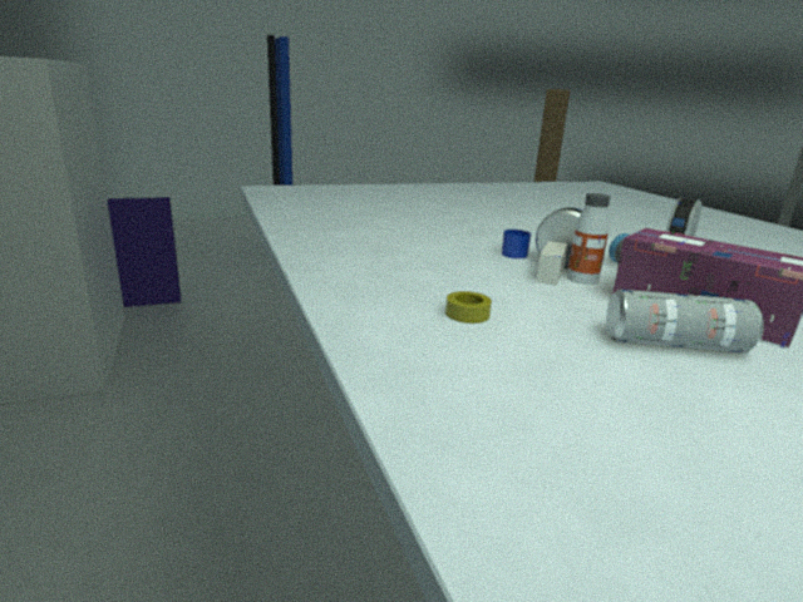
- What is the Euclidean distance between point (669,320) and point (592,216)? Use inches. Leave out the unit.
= 8
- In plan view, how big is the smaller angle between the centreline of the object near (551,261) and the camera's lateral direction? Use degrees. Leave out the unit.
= 68
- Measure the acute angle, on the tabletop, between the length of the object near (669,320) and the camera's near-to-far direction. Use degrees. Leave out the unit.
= 84
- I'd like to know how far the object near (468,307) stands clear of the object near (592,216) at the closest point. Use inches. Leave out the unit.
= 7
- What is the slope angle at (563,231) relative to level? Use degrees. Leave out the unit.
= 90
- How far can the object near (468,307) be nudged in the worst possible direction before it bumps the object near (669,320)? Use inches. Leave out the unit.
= 5
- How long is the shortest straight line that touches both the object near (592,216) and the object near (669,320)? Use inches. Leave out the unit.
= 6
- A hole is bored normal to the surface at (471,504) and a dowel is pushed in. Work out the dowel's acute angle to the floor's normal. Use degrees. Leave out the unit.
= 0
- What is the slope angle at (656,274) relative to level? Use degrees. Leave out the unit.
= 90
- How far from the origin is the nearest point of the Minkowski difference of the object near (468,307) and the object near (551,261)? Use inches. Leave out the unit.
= 5
